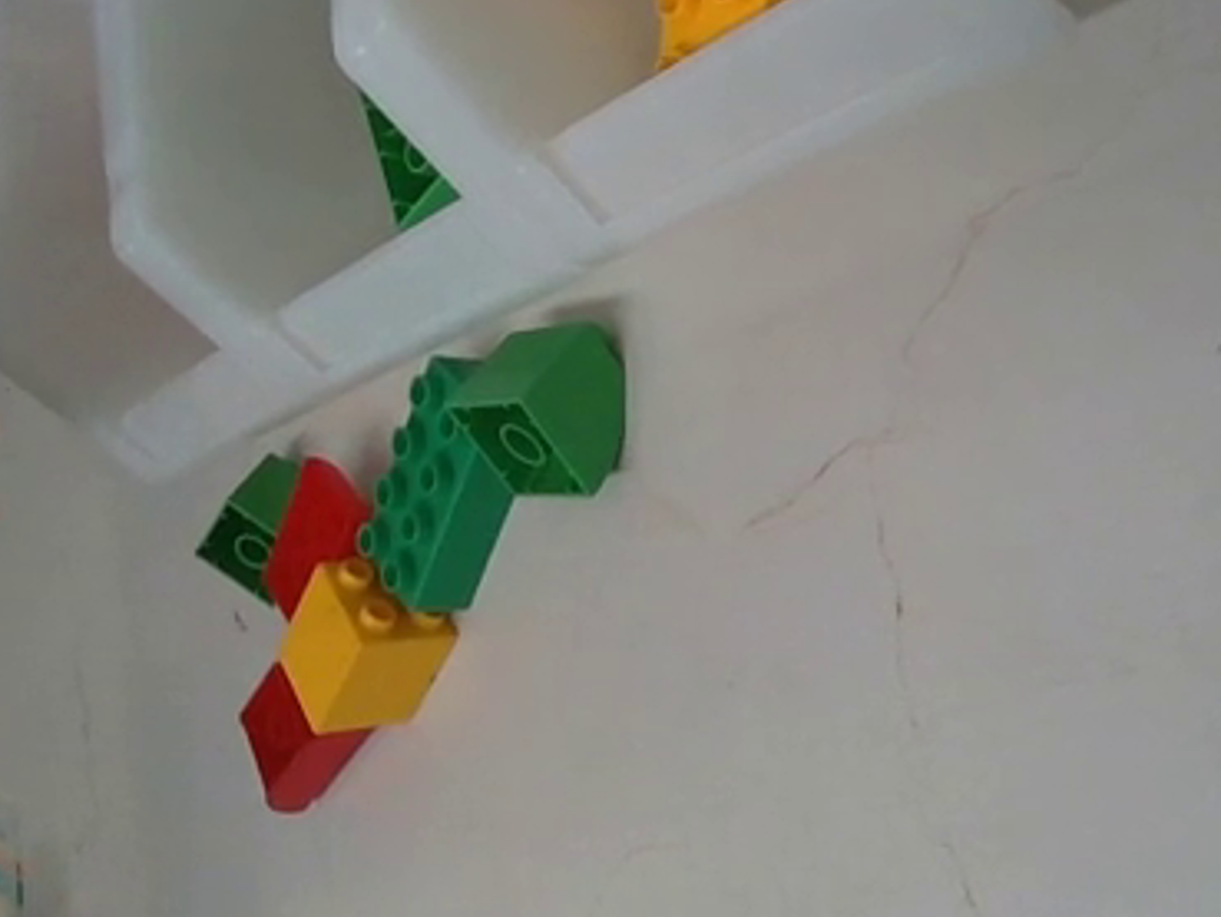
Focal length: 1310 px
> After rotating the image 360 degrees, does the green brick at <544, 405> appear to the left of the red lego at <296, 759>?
no
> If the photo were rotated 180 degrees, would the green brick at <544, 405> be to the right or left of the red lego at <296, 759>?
left
